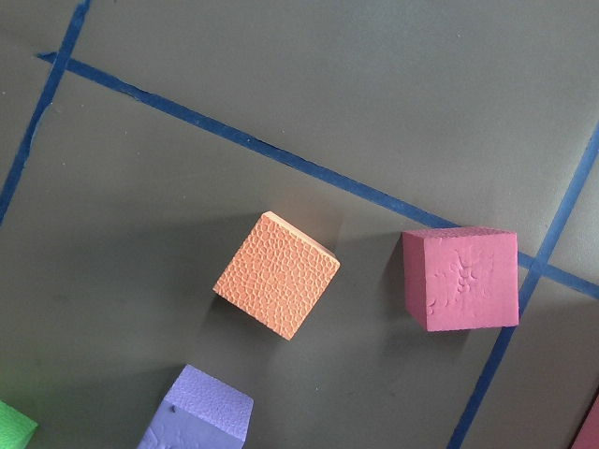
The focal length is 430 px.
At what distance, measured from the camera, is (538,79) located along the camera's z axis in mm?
328

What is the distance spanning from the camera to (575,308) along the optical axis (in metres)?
0.337

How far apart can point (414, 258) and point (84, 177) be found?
25.4 centimetres

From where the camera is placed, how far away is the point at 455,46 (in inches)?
12.86

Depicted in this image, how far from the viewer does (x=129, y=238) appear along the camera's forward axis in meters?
0.334

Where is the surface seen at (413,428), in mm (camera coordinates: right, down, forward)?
(89, 163, 342)

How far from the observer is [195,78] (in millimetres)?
328

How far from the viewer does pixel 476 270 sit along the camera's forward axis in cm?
27.8

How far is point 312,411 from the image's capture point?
0.341 m

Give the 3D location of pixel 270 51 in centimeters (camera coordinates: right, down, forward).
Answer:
(-2.3, -12.9, 32.7)

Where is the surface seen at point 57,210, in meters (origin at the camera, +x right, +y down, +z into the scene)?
(-0.187, -0.010, 0.333)

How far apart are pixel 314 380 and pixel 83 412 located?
0.184 metres

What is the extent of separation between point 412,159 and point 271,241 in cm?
13.2

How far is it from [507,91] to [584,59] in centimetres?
6.3

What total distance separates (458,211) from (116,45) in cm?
28.9

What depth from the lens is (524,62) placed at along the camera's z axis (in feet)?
1.073

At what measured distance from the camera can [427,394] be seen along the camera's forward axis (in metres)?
0.340

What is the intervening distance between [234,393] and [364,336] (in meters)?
0.110
